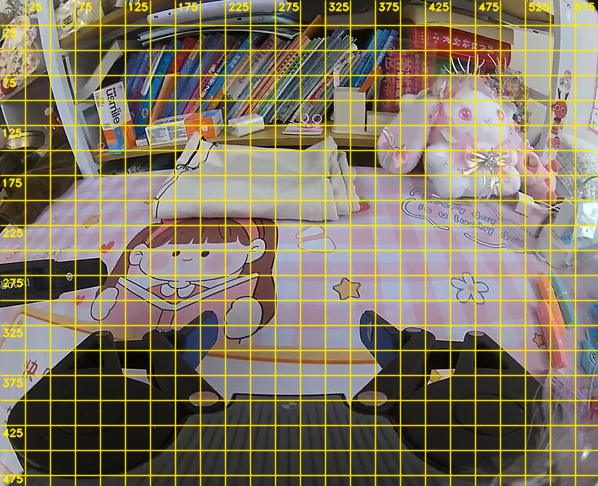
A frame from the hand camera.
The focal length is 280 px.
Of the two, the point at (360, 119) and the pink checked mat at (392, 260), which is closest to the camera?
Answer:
The pink checked mat at (392, 260).
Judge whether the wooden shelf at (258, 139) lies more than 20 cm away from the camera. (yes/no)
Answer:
Yes.
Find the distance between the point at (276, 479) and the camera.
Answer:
3.5 cm.
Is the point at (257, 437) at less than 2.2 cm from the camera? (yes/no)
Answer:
No.
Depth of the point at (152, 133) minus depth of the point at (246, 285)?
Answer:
19.8 cm.
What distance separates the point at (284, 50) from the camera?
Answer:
41.1 cm.
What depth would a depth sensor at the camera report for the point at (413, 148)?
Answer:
36.2 cm.
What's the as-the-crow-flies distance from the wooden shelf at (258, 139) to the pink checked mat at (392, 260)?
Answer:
30.1 cm.
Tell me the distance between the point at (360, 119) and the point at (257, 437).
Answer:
46.1 cm.
